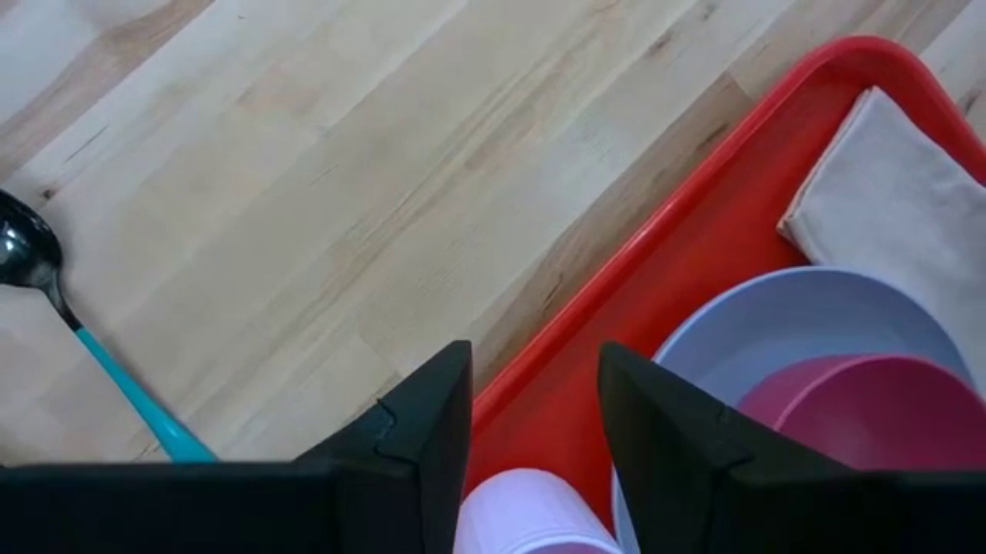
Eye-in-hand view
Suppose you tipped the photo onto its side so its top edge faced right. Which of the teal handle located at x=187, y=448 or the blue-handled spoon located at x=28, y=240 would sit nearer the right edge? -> the blue-handled spoon
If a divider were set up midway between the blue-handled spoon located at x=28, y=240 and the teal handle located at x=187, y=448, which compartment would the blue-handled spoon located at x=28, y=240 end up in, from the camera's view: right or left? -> left
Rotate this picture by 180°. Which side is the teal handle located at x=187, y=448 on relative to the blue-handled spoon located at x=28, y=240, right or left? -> left
